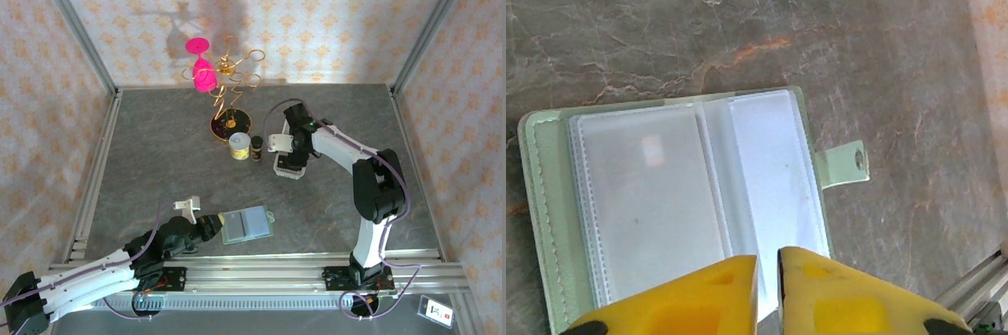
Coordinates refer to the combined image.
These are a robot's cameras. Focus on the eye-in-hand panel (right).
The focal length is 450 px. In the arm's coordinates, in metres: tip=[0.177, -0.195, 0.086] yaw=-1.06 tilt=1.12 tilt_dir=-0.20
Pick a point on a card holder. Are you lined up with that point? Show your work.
Card holder: at (680, 197)
Where the gripper would land if it went straight down: (587, 265)
Offset right in the picture ≈ 0.035 m
Offset up in the picture ≈ 0.023 m
Picture right, in the arm's axes = (cos(yaw), sin(yaw)) = (cos(-1.06), sin(-1.06)) = (0.489, -0.872)
Picture up, in the arm's axes = (-sin(yaw), cos(yaw)) = (0.872, 0.489)
Move = offset right * picture right + offset up * picture up = 0.035 * (0.489, -0.872) + 0.023 * (0.872, 0.489) = (0.037, -0.019) m
Target = tip + move = (0.177, -0.195) + (0.037, -0.019) = (0.214, -0.214) m
Length of the move = sqrt(0.037^2 + (-0.019)^2) = 0.042 m
Lined up (within 0.02 m)? 0.042 >= 0.02, so no
